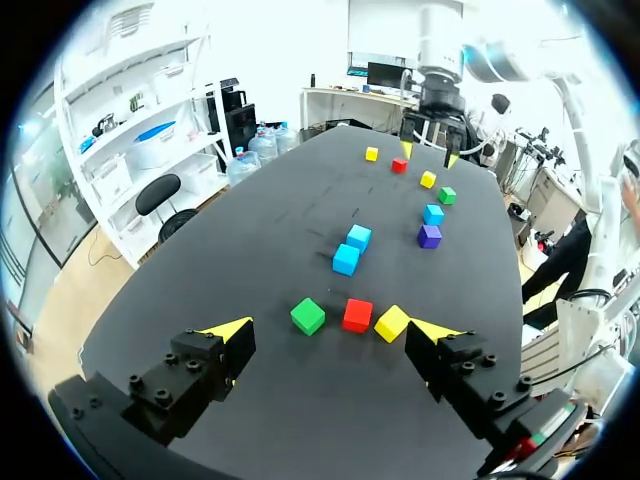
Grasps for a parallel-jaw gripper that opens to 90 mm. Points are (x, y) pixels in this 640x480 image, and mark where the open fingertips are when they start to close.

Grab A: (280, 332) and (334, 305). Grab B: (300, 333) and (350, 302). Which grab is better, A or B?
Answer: A

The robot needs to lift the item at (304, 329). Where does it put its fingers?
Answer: [[291, 303], [326, 339]]

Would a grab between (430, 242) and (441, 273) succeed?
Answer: No

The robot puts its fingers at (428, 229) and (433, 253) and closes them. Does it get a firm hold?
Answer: Yes

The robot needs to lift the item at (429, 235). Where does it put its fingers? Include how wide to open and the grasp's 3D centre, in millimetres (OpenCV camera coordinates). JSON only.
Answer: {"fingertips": [[414, 243], [443, 244]], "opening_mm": 61, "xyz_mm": [176, 0, 342]}

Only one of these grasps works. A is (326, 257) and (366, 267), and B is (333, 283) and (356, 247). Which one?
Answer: A

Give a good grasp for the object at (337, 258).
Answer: [[329, 258], [362, 269]]

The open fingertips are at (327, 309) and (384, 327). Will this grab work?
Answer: No

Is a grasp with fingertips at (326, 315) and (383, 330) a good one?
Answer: No

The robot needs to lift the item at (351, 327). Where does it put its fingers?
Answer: [[347, 292], [363, 349]]

